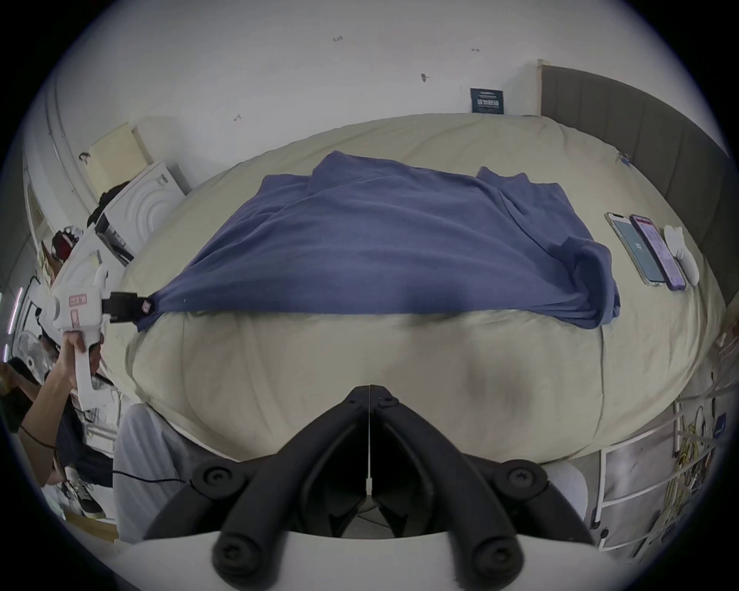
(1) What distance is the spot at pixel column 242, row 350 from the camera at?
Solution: 209 millimeters.
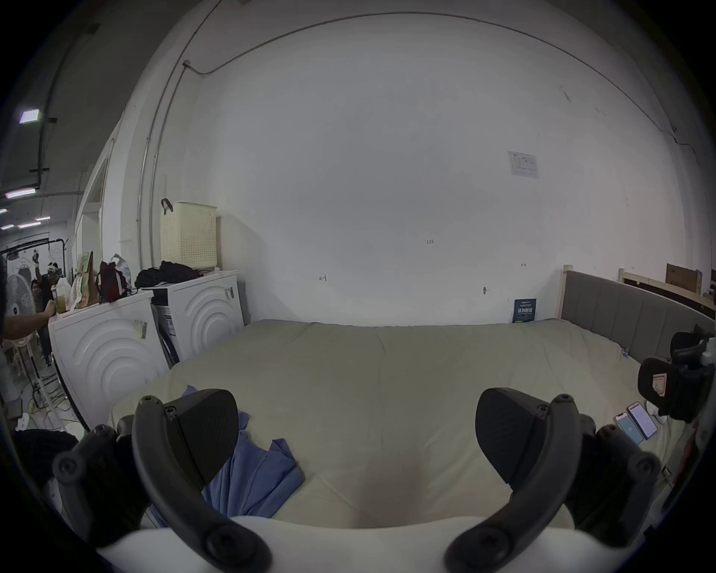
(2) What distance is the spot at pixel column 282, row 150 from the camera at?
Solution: 1196 millimeters.
